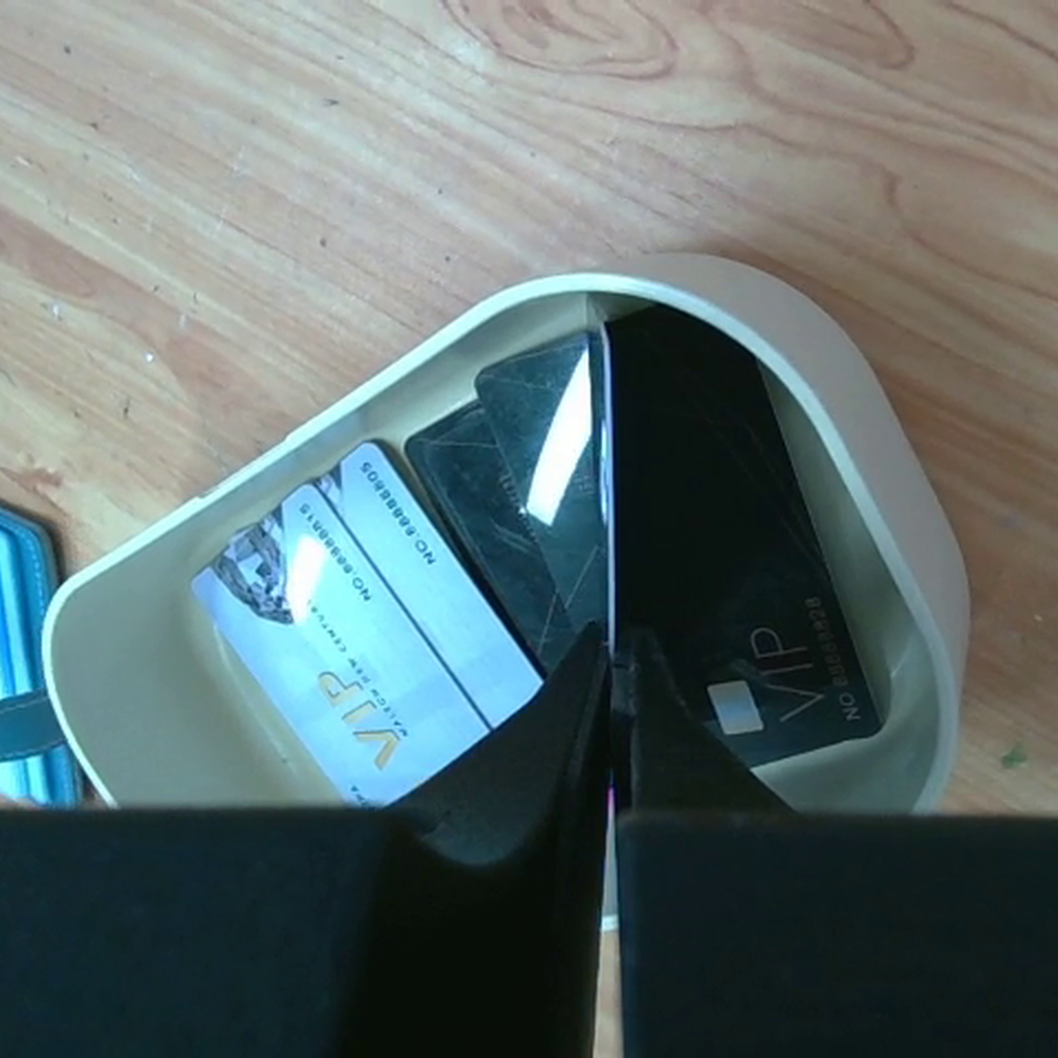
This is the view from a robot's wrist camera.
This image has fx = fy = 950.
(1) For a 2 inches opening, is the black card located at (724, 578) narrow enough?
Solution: Yes.
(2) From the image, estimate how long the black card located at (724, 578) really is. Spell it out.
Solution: Three inches.
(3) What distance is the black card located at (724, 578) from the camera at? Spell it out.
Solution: Six inches.
